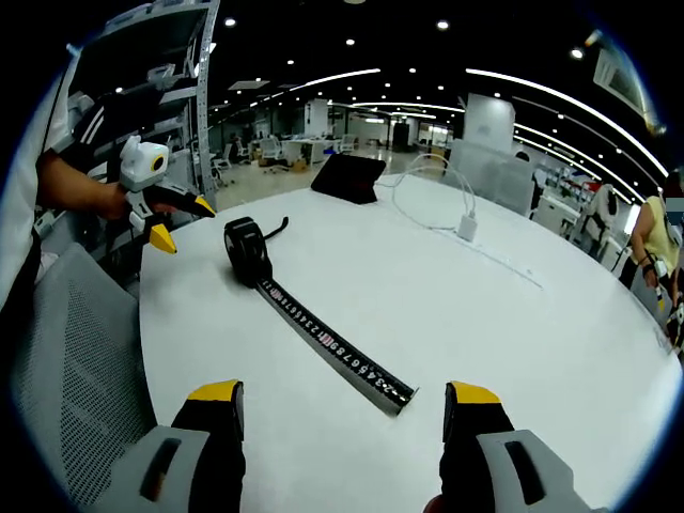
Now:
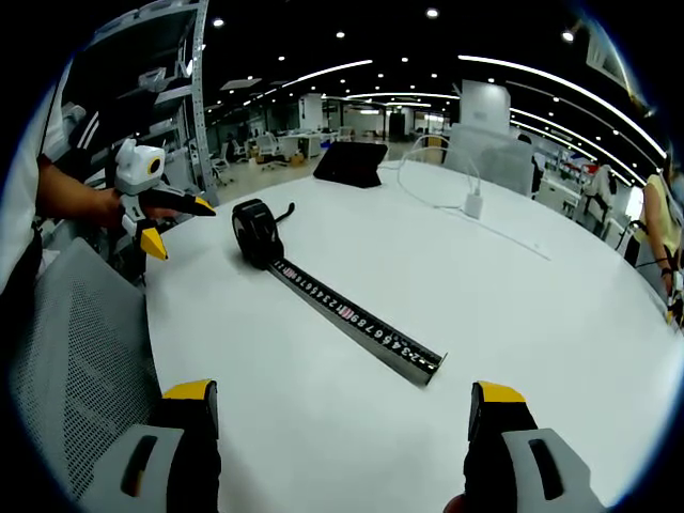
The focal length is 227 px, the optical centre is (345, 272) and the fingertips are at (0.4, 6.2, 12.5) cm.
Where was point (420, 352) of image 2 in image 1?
[394, 384]
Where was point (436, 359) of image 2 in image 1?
[408, 392]
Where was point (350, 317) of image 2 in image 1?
[329, 345]
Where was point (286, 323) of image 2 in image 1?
[270, 344]
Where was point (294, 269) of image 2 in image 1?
[280, 291]
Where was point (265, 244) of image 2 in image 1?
[254, 263]
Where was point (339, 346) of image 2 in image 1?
[318, 371]
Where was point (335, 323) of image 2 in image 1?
[315, 348]
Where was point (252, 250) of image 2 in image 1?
[241, 268]
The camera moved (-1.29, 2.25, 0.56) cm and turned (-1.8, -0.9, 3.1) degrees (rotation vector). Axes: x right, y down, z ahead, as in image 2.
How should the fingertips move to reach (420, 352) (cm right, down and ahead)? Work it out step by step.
In image 1: (394, 384)
Lens distortion: too large to triangulate
Estimated depth ≈ 17.4 cm
Right of the camera ≈ 6.3 cm
Down from the camera ≈ 6.7 cm
From the fingertips = (right, down, depth) − fingertips = (6.3, 6.7, 17.4) − (0.4, 6.2, 12.5) = (5.9, 0.5, 4.9) cm
Between the fingers? no
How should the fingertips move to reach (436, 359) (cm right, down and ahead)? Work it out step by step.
In image 1: (408, 392)
Lens distortion: too large to triangulate
Estimated depth ≈ 16.7 cm
Right of the camera ≈ 7.6 cm
Down from the camera ≈ 7.2 cm
From the fingertips = (right, down, depth) − fingertips = (7.6, 7.2, 16.7) − (0.4, 6.2, 12.5) = (7.2, 1.0, 4.2) cm
Between the fingers? no
